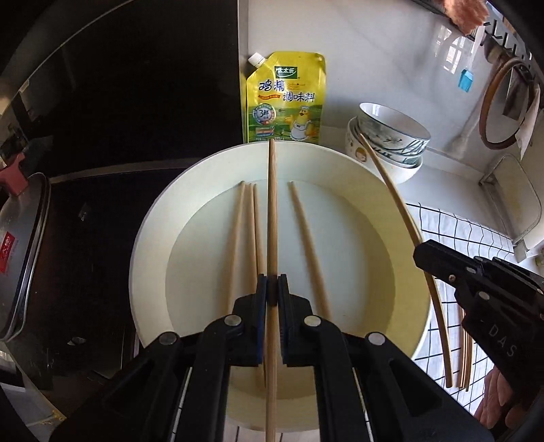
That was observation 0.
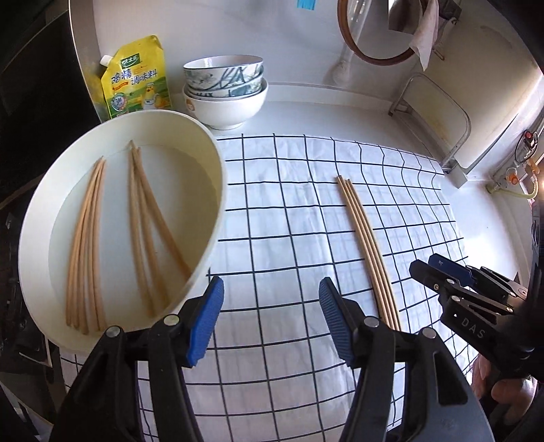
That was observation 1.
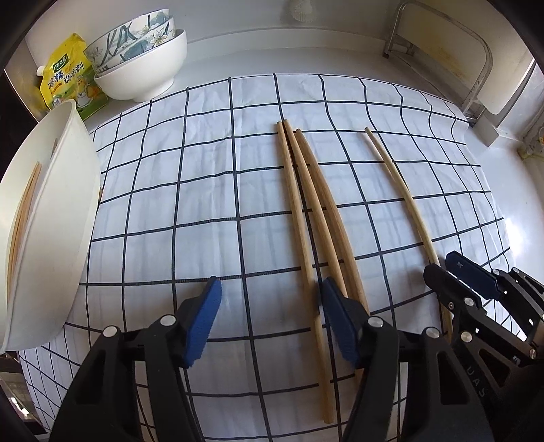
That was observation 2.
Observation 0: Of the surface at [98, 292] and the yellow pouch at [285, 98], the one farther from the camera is the yellow pouch at [285, 98].
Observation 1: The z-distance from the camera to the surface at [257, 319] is 19.5 cm.
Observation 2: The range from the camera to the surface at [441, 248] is 13.0 cm.
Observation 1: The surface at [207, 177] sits 23.6 cm from the camera.
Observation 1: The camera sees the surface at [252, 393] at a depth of 15.8 cm.
